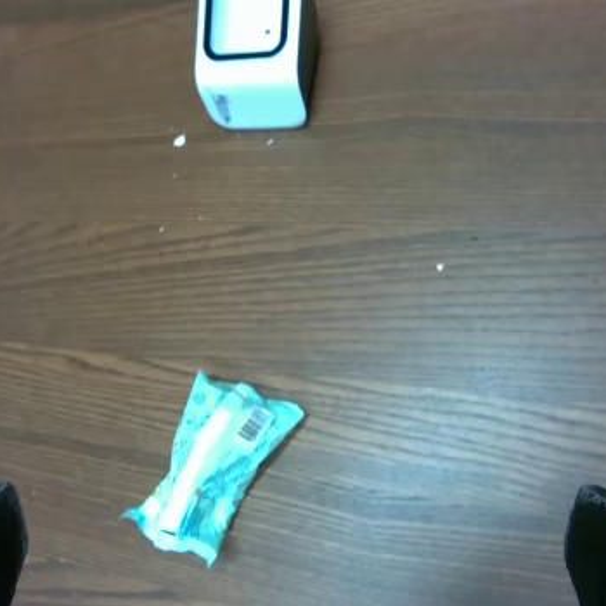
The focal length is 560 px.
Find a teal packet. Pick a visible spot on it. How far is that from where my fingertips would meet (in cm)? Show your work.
Where the fingertips would meet: pixel (291, 515), depth: about 9.5 cm
Teal packet: pixel (234, 426), depth: about 38.3 cm
Forward = object depth - fingertip depth = 38.3 - 9.5 = 28.8 cm
Right of the fingertips: about -3.9 cm
Down from the fingertips: about 4.5 cm
Straight-line distance = sqrt(forward^2 + right^2 + down^2) = sqrt(28.8^2 + (-3.9)^2 + 4.5^2) = 29.4 cm
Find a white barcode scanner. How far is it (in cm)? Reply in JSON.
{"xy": [257, 33], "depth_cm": 44.2}
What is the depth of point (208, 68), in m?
0.46
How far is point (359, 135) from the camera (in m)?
0.47
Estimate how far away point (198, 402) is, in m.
0.40
